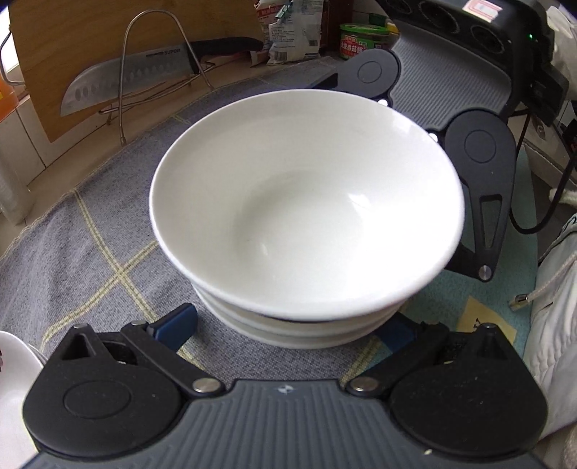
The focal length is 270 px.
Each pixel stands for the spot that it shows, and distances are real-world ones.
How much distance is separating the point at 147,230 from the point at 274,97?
0.137 meters

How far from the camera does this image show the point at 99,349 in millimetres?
68

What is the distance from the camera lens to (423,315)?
0.490ft

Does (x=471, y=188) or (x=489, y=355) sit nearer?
(x=489, y=355)

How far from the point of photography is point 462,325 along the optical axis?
0.143 meters

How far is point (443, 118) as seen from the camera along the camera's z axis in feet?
0.377

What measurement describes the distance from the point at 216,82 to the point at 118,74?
0.180 m

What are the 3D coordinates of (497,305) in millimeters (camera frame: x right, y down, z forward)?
(157, 47, 149)

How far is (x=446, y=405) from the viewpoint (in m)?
0.045

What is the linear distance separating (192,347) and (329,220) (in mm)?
105

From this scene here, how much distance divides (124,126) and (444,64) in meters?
0.365

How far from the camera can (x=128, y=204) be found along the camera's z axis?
0.673ft

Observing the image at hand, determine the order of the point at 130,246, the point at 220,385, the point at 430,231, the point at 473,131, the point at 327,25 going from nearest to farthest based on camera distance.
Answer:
the point at 220,385
the point at 430,231
the point at 473,131
the point at 130,246
the point at 327,25

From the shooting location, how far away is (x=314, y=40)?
1.299 feet

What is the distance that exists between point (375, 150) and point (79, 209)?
0.851 ft

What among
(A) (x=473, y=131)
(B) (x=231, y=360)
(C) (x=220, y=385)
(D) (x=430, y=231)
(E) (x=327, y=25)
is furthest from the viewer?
(E) (x=327, y=25)

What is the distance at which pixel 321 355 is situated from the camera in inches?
5.42

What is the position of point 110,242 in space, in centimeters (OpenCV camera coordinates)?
(-13.9, 0.0, 18.1)

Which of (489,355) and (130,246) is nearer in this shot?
(489,355)

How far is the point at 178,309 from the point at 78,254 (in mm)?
129

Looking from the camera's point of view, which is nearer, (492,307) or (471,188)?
(471,188)

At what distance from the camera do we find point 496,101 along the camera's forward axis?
9.1cm

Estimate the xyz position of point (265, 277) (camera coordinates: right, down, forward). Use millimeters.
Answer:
(-10, 17, 129)
